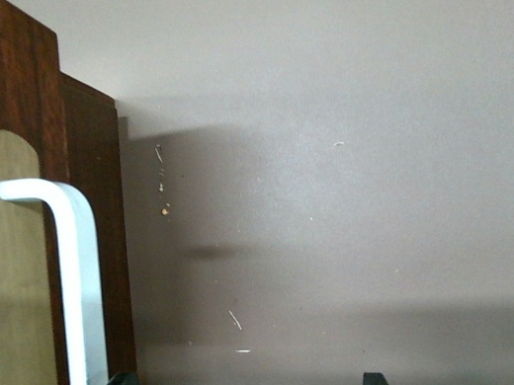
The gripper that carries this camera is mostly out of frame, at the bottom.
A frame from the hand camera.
1. The white handle — how much sideways and how much up or down to line up in centimetres? No need to be exact. Positive means right and up.
(-7, 8)
